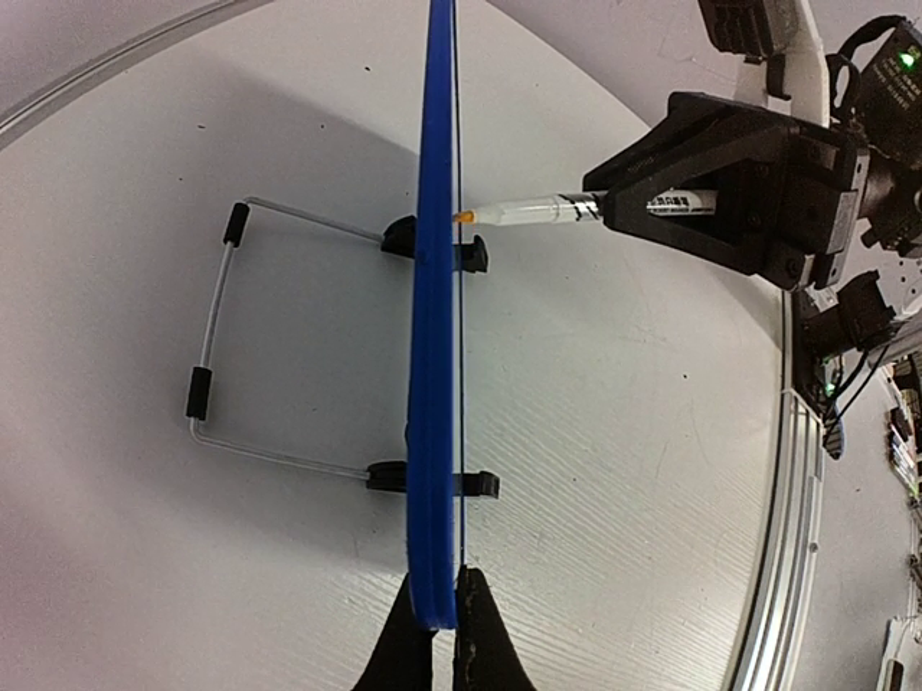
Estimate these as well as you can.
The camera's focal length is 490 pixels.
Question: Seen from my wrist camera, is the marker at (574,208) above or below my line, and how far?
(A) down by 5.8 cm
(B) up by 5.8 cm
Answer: B

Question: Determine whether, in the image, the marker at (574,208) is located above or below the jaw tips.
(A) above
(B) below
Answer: A

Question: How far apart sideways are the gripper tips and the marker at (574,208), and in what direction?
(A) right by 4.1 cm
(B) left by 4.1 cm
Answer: A

